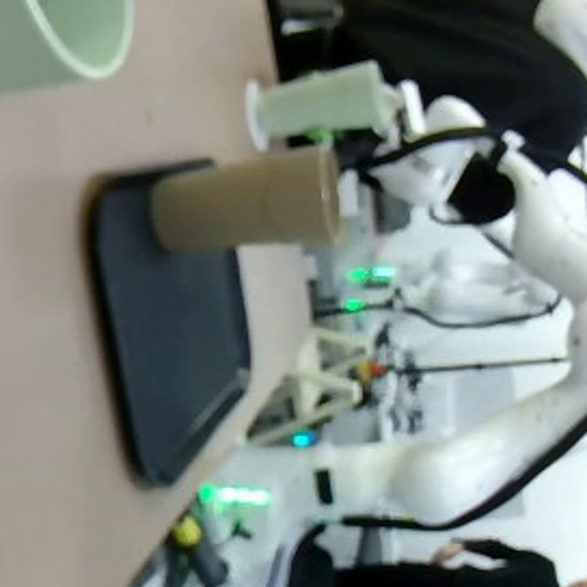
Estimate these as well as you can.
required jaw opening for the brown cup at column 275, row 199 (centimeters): 6.2
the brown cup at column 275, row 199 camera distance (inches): 21.9
